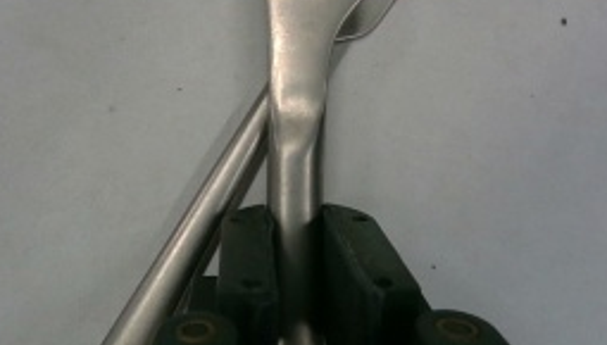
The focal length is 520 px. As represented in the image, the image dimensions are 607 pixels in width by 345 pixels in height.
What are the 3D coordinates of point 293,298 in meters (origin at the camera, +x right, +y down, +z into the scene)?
(-0.002, 0.023, 0.091)

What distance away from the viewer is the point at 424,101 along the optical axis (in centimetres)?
12.0

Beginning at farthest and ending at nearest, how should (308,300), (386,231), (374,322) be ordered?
(386,231)
(308,300)
(374,322)

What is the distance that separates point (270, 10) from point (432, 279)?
66 mm

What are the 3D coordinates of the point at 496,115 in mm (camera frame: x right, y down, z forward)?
(43, -12, 122)

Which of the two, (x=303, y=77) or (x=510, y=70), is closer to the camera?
(x=303, y=77)

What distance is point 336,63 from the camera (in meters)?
0.11

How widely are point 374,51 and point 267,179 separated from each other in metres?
0.04

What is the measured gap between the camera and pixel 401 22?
0.397 feet

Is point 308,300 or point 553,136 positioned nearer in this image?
point 308,300

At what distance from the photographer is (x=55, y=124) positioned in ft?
0.35

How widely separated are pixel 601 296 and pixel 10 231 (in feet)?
0.43

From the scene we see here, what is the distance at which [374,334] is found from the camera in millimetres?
66

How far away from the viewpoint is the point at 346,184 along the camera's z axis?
114mm

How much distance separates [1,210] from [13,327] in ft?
0.08

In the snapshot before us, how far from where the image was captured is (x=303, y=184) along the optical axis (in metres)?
0.10

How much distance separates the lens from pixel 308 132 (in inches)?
4.04

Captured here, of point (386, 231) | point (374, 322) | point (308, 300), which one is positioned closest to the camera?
point (374, 322)

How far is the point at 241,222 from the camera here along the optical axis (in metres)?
0.10

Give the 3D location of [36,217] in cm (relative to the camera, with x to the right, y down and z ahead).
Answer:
(-5.7, 0.9, 10.4)

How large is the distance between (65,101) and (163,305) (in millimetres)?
49

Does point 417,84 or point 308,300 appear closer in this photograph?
point 308,300
